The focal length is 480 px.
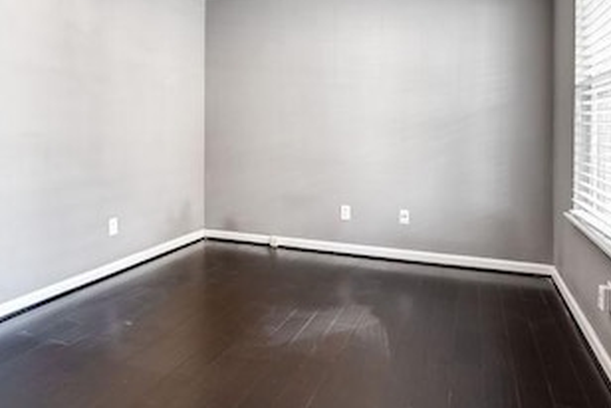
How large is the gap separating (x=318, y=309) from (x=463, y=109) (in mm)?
1946

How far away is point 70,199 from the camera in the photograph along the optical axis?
321 centimetres

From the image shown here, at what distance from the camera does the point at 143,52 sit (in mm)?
3726

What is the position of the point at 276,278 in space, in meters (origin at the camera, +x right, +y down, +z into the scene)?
(-0.23, 0.51, 3.69)

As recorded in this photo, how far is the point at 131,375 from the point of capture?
2.31 m

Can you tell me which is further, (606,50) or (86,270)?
(86,270)

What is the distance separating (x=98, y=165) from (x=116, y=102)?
0.51 metres

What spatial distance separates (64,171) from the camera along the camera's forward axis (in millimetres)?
3129

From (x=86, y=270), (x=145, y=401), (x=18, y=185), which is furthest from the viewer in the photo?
(x=86, y=270)

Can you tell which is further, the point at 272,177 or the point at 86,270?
the point at 272,177

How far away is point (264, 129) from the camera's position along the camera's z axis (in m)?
4.46

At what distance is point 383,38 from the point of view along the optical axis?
3.95 metres

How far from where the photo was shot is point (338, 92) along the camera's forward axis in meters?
4.16

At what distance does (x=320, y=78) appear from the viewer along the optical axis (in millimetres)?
4195

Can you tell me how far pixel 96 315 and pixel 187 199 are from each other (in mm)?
1733

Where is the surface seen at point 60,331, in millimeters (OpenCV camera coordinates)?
(-1361, 678, 2718)

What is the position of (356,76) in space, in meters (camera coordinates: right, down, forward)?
(0.42, -1.13, 4.08)

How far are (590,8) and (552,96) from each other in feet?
3.48

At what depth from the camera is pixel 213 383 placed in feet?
7.45

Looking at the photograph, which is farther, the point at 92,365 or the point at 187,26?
the point at 187,26

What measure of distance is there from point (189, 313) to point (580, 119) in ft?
8.41

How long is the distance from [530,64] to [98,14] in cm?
321

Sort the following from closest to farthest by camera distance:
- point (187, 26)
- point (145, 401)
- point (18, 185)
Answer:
point (145, 401), point (18, 185), point (187, 26)
